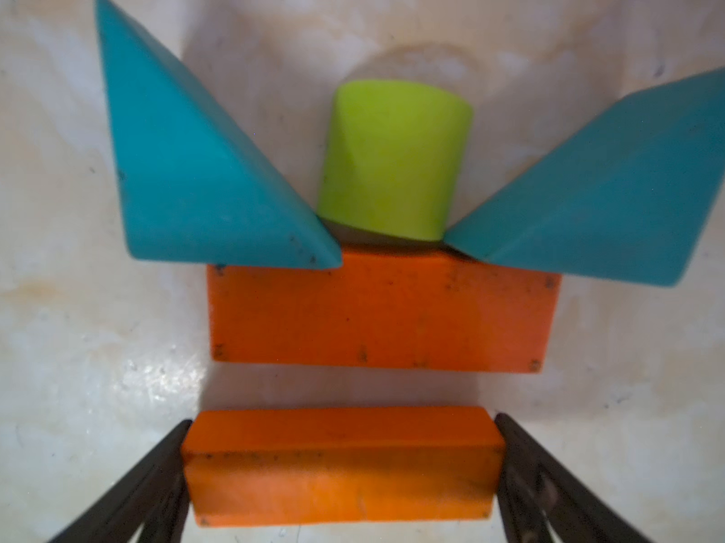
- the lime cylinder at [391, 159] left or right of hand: right
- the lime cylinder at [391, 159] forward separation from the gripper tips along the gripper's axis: 9mm
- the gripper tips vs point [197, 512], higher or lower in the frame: higher
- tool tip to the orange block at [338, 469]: 11mm
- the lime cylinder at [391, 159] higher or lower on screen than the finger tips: higher
